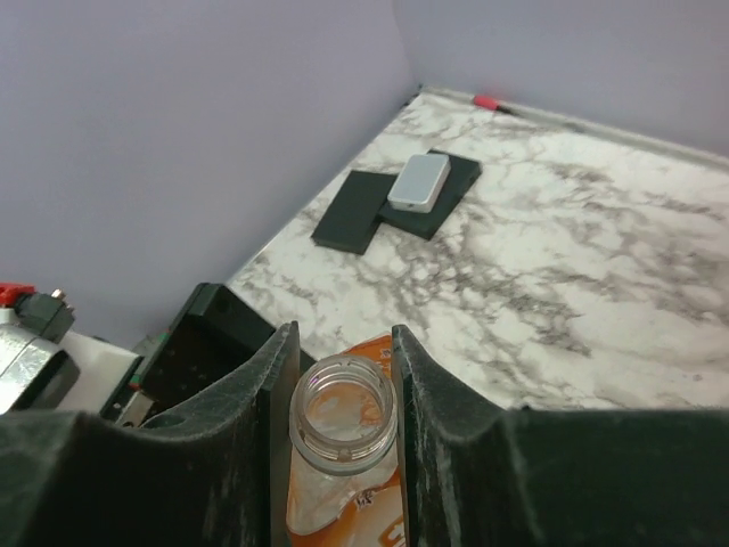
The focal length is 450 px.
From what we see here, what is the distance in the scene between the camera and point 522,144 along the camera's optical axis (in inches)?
29.41

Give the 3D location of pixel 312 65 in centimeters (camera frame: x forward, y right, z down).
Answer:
(78.1, -9.7, -37.1)

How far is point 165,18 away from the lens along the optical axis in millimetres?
599

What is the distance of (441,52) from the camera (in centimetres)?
84.7

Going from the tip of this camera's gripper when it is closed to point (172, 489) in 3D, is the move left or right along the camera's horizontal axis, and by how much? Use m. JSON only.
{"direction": "left", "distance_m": 0.018}

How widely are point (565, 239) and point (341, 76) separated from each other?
1.654 ft

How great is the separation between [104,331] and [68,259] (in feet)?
0.48

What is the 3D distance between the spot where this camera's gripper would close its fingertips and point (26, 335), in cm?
11.8

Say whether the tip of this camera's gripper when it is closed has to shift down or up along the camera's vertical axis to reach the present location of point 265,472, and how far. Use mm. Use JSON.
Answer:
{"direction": "down", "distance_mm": 21}

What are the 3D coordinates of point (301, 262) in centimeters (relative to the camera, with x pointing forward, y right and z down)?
(77.2, -11.5, -2.4)

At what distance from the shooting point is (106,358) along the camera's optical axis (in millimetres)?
188

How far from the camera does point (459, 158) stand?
0.74 m

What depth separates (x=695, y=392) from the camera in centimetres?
46.6

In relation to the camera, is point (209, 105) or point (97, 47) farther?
point (209, 105)

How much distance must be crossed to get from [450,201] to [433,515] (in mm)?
657

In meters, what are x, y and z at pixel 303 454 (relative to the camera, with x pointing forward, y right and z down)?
(0.120, -0.017, 0.048)

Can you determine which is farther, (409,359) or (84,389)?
(84,389)

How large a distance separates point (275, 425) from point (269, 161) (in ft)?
2.50

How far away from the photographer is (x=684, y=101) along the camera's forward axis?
0.60 metres

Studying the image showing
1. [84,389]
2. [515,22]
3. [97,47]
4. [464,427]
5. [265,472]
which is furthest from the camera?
[515,22]

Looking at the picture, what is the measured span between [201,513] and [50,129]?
67.2 cm

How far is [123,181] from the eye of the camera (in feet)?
2.15

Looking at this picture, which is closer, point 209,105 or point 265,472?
point 265,472

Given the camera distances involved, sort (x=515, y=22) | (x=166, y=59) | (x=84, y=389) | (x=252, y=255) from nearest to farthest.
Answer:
(x=84, y=389), (x=166, y=59), (x=515, y=22), (x=252, y=255)

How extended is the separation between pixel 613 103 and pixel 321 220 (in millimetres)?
495

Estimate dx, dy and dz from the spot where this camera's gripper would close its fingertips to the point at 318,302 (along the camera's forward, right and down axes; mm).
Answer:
(562, -73, 21)

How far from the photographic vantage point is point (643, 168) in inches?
25.20
